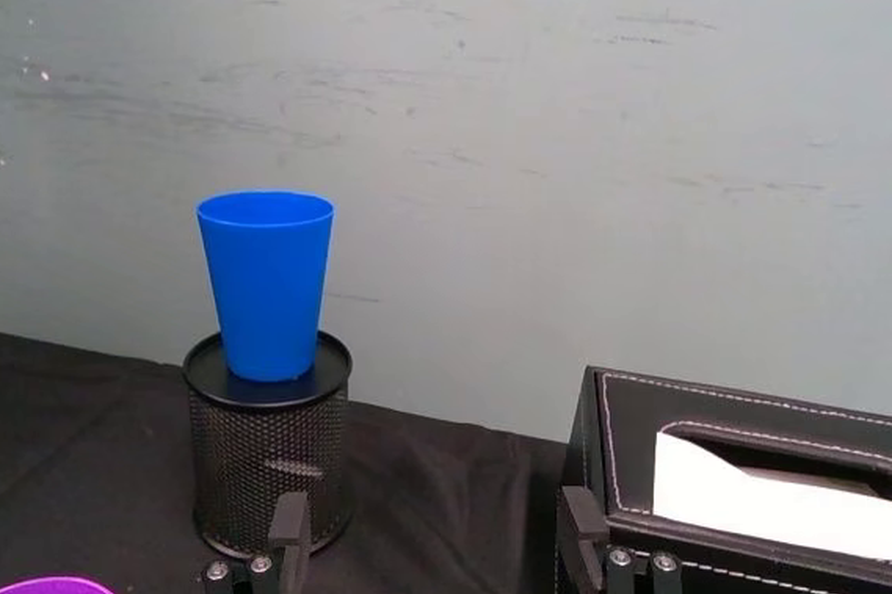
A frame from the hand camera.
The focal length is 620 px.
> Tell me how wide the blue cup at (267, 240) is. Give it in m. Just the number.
0.050
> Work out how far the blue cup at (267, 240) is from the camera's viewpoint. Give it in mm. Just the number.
261
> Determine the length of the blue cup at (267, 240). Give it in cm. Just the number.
9.6
